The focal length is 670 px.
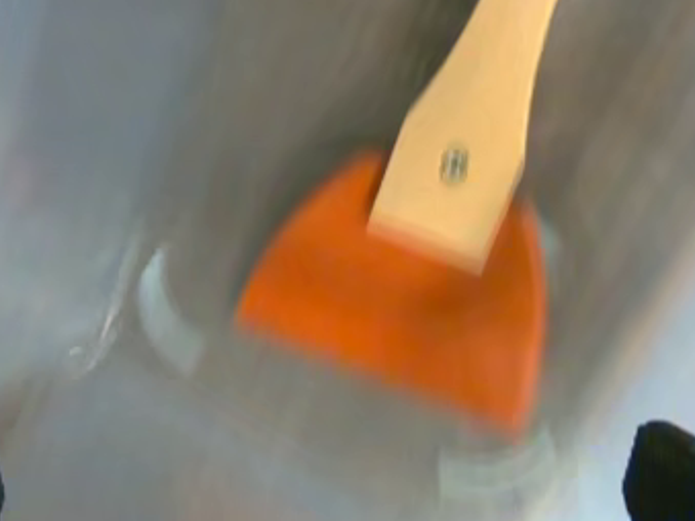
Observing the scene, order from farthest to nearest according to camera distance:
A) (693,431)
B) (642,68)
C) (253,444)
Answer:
(253,444)
(693,431)
(642,68)

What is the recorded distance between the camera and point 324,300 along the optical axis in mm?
212

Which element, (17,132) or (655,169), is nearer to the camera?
(655,169)

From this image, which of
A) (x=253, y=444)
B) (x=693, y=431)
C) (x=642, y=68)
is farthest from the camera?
(x=253, y=444)

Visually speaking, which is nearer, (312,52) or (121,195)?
(312,52)

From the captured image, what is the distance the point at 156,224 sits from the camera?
229 mm

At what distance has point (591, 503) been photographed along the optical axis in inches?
8.92

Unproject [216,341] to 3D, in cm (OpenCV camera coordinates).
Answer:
(-4.7, 2.8, 23.6)

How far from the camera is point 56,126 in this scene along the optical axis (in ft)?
0.745

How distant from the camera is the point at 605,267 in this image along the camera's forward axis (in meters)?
0.207

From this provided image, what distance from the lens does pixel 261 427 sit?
24.1 cm

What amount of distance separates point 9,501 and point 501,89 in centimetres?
24.8

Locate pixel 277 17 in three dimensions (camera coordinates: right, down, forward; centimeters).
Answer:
(-2.2, -7.7, 20.5)

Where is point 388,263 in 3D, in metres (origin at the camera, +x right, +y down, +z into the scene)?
(0.012, 0.001, 0.205)

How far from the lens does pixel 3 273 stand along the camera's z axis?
9.64 inches

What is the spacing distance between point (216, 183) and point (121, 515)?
0.139m

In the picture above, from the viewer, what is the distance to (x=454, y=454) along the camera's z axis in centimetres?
23.1

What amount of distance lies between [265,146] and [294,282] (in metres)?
0.045

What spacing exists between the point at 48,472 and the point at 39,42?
0.543ft

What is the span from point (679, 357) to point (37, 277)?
0.724 ft

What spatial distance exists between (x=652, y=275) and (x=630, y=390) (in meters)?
0.038

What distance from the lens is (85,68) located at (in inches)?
8.66

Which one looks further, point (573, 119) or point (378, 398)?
point (378, 398)
